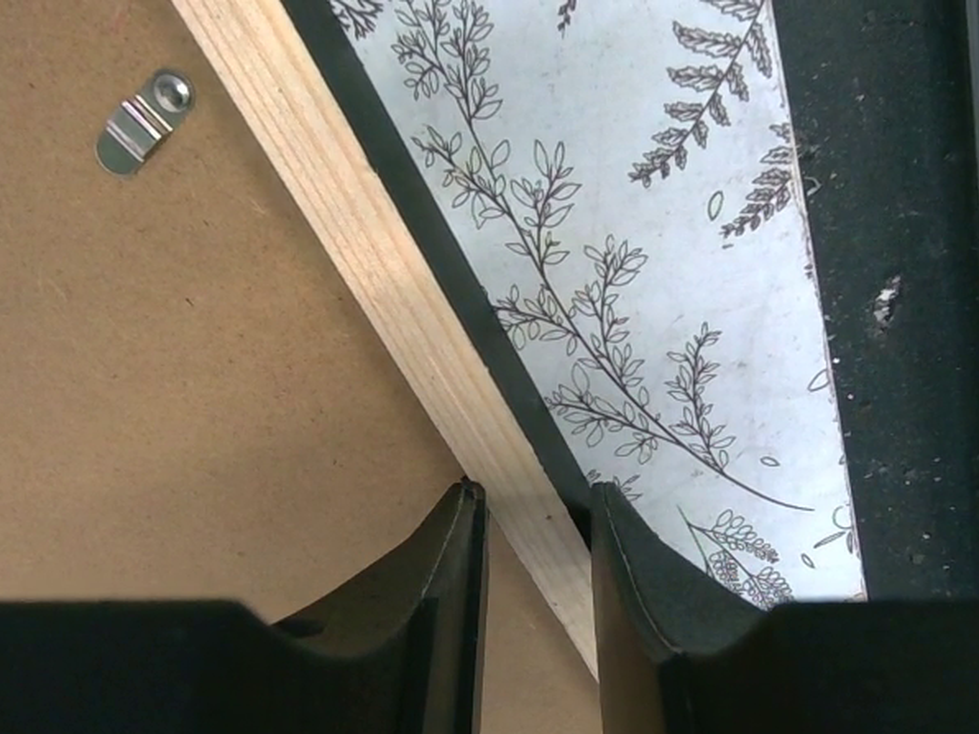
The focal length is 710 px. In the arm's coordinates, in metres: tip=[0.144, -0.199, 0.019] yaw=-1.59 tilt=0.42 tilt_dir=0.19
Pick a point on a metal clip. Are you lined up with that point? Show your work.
Metal clip: pixel (150, 114)
Spot straight below the gripper: (541, 490)
Error right in the image ~ -0.068 m
Error up in the image ~ 0.075 m
Image right, in the arm's axes = (cos(yaw), sin(yaw)) = (cos(-1.59), sin(-1.59)) = (-0.019, -1.000)
Image up, in the arm's axes = (-sin(yaw), cos(yaw)) = (1.000, -0.019)
Move = error right * image right + error up * image up = -0.068 * (-0.019, -1.000) + 0.075 * (1.000, -0.019) = (0.076, 0.067) m
Target = tip + move = (0.144, -0.199) + (0.076, 0.067) = (0.220, -0.132) m
Length of the move = sqrt(0.076**2 + 0.067**2) = 0.101 m
Lined up (within 0.02 m)? 0.101 >= 0.02, so no
